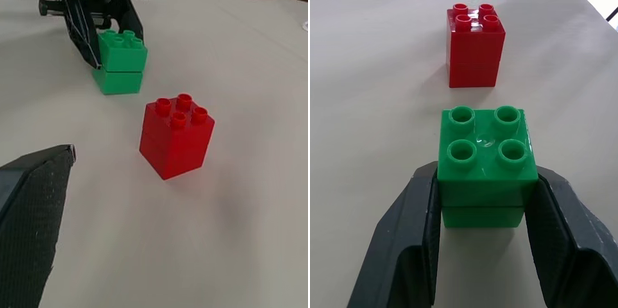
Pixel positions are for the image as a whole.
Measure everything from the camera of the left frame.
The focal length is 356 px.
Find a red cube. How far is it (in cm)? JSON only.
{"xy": [175, 134], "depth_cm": 19.8}
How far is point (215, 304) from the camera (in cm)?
15.7
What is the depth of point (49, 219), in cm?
8.4
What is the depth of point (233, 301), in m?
0.160
